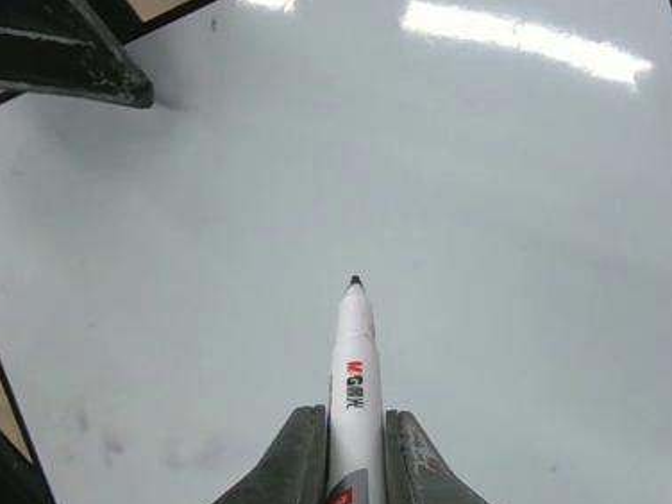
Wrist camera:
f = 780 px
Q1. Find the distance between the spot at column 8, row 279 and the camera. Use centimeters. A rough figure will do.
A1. It's 46 centimeters away.

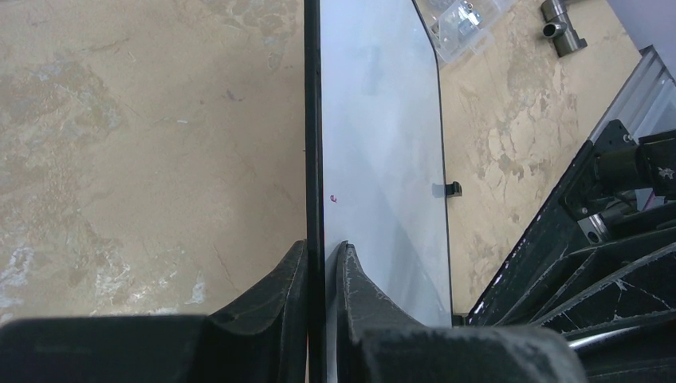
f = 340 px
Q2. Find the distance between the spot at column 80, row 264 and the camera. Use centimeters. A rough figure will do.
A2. It's 28 centimeters away.

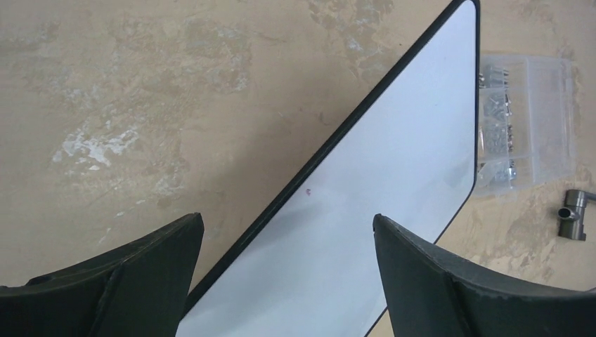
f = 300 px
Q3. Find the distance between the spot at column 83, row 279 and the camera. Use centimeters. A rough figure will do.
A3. It's 7 centimeters away.

